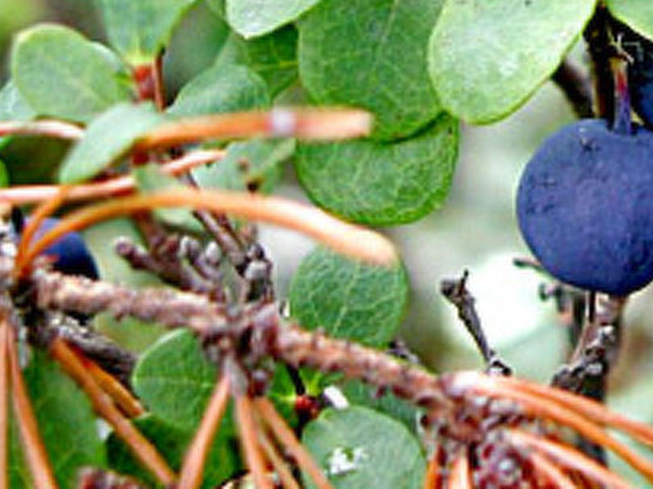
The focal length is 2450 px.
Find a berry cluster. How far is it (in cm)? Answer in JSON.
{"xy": [644, 168], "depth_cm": 12.5}
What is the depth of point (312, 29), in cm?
12.7
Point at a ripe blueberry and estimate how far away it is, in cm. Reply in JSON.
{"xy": [606, 206], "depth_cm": 12.4}
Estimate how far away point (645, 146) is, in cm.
12.6
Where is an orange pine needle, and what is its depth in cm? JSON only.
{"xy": [245, 208], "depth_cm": 11.0}
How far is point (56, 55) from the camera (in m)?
0.117
